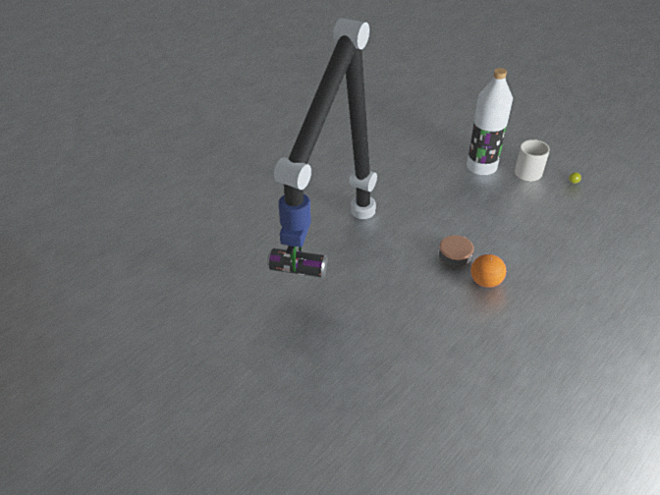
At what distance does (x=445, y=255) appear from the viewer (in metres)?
1.40

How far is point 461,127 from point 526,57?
51.5cm

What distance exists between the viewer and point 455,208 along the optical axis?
1556mm

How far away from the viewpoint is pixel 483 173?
5.390 feet

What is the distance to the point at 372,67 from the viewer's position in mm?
2103

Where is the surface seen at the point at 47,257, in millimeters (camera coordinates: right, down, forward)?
(-796, 29, 1503)

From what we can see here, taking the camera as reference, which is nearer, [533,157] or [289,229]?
[289,229]

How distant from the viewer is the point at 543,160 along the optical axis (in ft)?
5.15

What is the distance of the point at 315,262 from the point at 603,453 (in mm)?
682

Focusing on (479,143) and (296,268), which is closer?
(296,268)

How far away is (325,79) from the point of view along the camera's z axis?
3.639 feet

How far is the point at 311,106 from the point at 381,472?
0.73 meters

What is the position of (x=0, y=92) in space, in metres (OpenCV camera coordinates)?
(-1.331, -0.625, 2.142)

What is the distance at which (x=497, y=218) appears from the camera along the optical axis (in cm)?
152.2

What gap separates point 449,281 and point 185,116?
3.740ft

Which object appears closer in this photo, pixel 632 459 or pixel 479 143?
pixel 632 459

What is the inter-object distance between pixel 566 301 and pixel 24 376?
128.5cm

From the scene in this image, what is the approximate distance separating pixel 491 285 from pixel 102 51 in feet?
6.37

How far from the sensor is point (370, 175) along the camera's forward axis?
1.45 meters

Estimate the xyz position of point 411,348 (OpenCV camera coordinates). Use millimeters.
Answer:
(183, 228, 1256)

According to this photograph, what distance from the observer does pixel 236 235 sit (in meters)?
1.53
